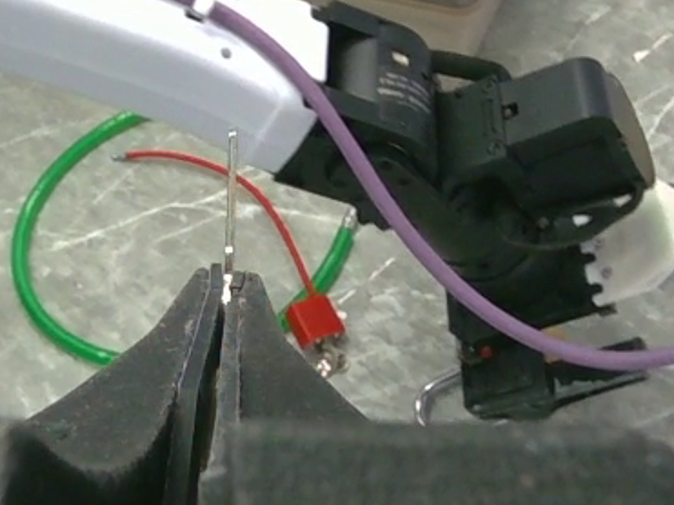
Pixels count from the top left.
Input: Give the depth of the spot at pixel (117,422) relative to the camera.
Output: roughly 7.6 cm
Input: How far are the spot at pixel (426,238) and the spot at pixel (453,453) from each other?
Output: roughly 36.1 cm
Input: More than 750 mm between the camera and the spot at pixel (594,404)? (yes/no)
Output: no
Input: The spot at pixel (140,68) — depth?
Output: roughly 30.3 cm
